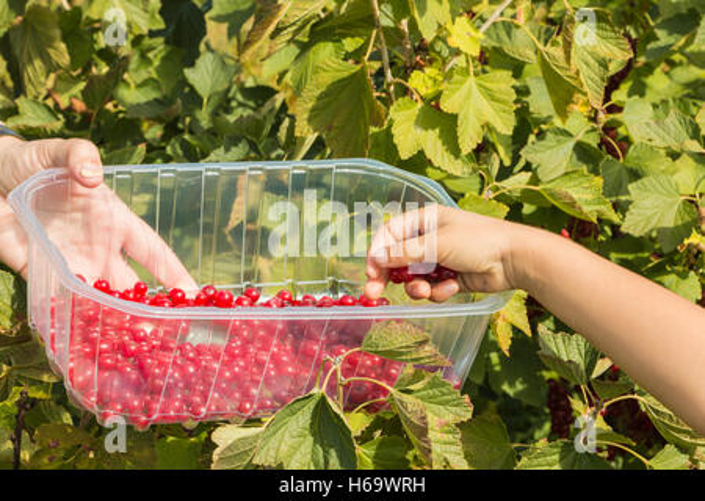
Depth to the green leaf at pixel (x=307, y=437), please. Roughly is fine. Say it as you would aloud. Twenty-seven inches.
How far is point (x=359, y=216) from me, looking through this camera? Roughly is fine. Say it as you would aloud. Thirty-four inches.
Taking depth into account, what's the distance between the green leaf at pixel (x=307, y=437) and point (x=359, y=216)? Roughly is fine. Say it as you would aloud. Eight inches.
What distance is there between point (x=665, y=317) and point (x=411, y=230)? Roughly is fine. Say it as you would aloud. Six inches.
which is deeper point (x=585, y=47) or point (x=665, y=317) Point (x=585, y=47).
